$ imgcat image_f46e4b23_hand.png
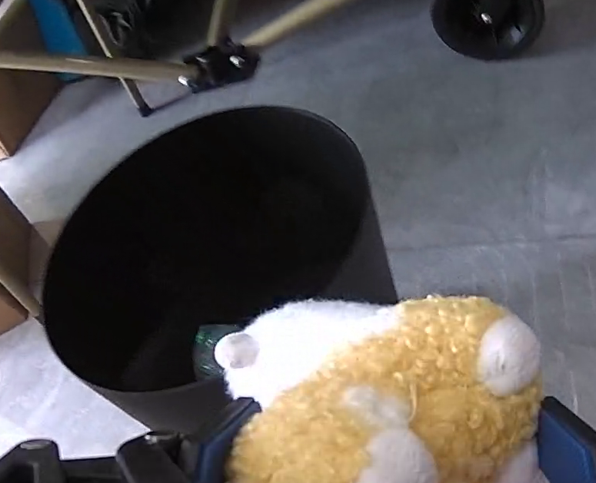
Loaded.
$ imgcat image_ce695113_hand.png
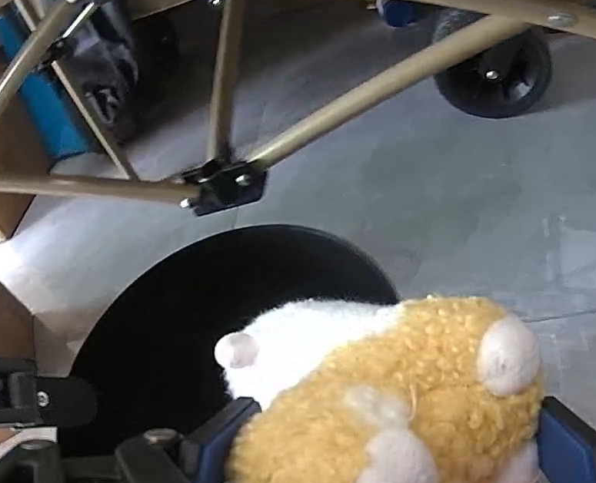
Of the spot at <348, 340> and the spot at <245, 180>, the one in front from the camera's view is the spot at <348, 340>.
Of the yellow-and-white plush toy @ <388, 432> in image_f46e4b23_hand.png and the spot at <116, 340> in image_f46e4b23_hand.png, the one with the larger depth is the spot at <116, 340> in image_f46e4b23_hand.png.
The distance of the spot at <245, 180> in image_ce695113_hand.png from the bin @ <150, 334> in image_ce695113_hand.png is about 132 mm.
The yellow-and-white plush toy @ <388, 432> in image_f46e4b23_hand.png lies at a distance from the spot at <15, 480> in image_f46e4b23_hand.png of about 68 mm.
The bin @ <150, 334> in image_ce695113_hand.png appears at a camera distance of 386 mm.
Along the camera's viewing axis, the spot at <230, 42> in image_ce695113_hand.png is 395 mm out.
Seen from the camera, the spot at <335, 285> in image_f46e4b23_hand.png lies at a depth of 268 mm.
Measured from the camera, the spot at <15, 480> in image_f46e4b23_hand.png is 81 mm away.
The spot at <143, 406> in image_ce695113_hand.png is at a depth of 382 mm.
